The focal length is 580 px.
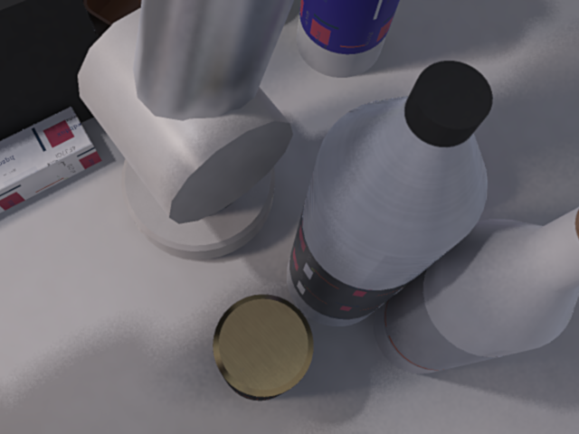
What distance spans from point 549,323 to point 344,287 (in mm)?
118

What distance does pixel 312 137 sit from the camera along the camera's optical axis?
0.56 meters

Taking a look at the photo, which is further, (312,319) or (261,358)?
(312,319)

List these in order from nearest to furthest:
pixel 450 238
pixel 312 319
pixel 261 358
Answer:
pixel 450 238
pixel 261 358
pixel 312 319

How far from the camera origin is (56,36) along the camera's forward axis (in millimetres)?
436

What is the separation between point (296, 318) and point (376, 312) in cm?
14.2

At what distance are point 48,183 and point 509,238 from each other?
0.40m

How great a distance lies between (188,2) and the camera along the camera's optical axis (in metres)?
0.28

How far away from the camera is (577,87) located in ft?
1.97

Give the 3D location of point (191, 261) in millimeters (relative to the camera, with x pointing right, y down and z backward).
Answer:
(-87, 40, -514)

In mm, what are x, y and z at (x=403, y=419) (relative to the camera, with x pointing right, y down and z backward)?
(94, 167, -484)

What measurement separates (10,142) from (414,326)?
1.219 ft

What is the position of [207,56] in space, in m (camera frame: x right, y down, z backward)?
(-0.043, -0.084, -0.303)

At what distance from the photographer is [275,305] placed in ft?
1.26

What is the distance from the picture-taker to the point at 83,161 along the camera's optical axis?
0.52 metres

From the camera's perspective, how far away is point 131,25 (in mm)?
364

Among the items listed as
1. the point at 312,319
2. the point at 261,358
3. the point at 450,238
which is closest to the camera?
the point at 450,238

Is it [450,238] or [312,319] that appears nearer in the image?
[450,238]

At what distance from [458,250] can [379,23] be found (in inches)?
10.46

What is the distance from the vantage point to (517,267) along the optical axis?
0.29 meters

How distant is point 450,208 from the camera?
10.54 inches

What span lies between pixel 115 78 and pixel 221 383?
0.26 metres
